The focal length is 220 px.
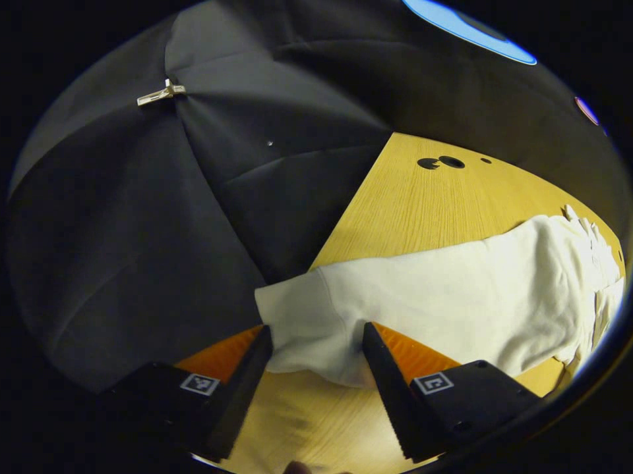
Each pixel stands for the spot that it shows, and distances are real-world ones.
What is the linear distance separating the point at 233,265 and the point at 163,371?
17.14 inches

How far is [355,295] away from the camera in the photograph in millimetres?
163

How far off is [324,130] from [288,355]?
0.510m

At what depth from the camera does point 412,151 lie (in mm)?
390

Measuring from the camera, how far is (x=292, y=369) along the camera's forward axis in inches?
4.97

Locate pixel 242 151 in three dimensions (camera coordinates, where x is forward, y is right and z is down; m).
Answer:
(0.429, -0.170, -0.224)

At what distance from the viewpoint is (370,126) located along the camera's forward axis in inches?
17.75

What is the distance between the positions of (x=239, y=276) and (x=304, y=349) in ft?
1.334

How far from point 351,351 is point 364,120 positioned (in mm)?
531

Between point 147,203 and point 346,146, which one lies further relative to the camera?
point 346,146

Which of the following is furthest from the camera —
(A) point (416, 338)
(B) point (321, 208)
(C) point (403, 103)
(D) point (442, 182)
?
(B) point (321, 208)

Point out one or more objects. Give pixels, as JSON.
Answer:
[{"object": "pale clip", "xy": [161, 94]}]

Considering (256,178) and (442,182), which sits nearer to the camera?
(442,182)

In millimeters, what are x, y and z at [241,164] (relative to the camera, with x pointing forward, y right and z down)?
(442, -175, -193)

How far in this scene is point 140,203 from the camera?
0.288m

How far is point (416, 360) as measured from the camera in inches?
3.50

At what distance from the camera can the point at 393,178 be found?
323mm

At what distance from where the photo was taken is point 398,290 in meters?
0.167
